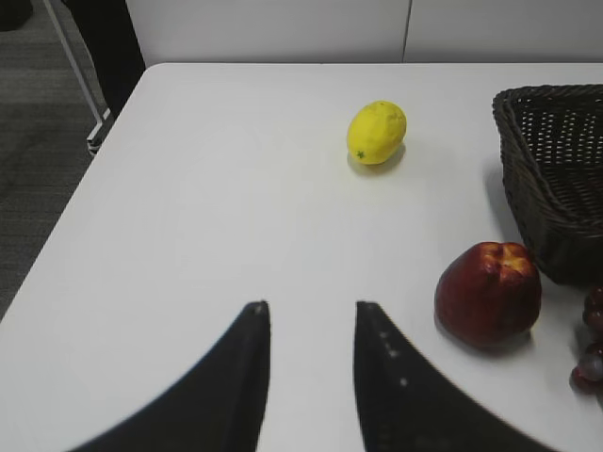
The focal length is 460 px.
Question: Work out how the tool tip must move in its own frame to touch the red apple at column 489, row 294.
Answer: right 12.4 centimetres, down 9.1 centimetres, forward 17.7 centimetres

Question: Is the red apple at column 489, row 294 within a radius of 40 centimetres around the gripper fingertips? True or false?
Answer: true

